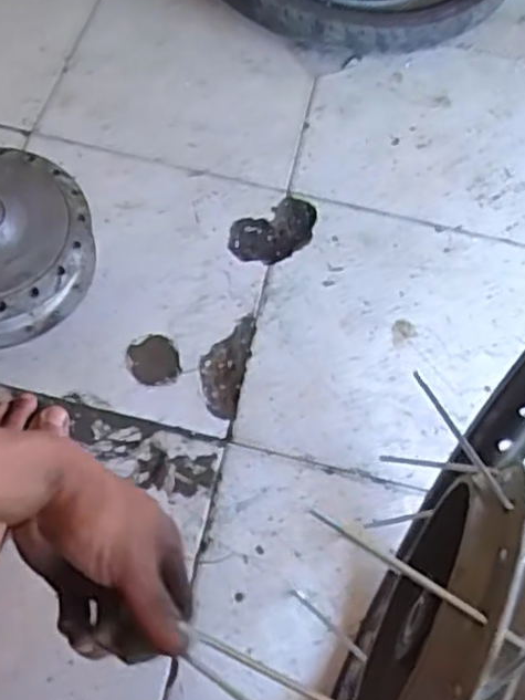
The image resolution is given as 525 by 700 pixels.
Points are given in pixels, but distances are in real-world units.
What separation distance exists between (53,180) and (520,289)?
49.6 cm

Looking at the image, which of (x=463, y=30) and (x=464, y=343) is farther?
(x=463, y=30)

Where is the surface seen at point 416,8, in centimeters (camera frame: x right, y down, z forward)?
(20.1, -44.9, 94.2)

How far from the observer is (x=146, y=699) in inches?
22.83

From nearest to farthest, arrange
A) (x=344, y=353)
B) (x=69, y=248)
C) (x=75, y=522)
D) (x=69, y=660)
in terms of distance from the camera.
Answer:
(x=75, y=522) → (x=69, y=660) → (x=69, y=248) → (x=344, y=353)

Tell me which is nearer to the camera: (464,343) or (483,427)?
(483,427)

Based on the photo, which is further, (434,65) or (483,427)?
(434,65)

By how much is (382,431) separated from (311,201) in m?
0.270

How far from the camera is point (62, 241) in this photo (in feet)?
2.173

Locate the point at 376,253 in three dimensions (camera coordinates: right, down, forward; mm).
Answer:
(121, -105, 788)

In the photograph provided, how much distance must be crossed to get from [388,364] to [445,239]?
0.569 ft

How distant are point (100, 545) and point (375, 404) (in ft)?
1.195

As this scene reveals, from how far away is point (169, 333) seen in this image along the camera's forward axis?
72.0cm

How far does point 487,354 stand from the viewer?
0.748 meters

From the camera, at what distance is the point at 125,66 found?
33.91 inches

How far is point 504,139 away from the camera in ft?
2.911

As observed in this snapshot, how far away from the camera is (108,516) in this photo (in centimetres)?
41.6

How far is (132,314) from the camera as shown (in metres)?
0.724

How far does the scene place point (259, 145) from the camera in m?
0.837

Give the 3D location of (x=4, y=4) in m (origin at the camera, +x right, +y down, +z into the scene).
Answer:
(-0.326, -0.436, 0.883)

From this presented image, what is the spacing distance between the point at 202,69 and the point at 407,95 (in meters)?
0.257

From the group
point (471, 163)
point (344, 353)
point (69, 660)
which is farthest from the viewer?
point (471, 163)

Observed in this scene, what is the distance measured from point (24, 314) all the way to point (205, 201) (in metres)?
0.233
